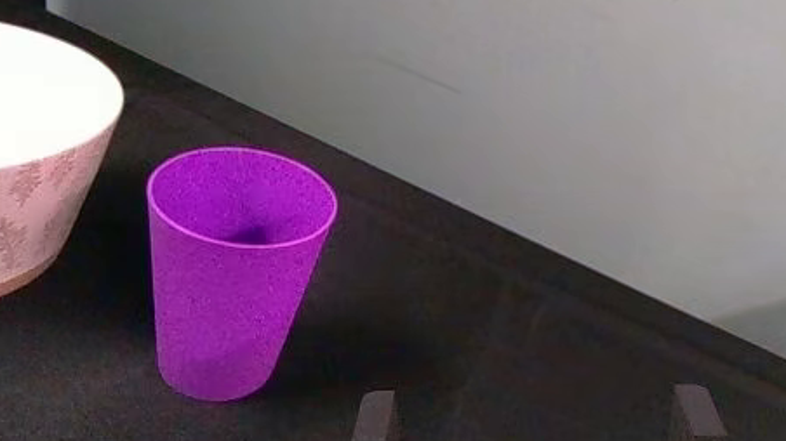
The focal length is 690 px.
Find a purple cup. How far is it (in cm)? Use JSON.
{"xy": [239, 214], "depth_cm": 26.8}
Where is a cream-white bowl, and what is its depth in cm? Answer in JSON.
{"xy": [26, 106], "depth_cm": 31.5}
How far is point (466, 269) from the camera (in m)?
0.392
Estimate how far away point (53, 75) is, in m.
0.312
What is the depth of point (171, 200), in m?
0.242
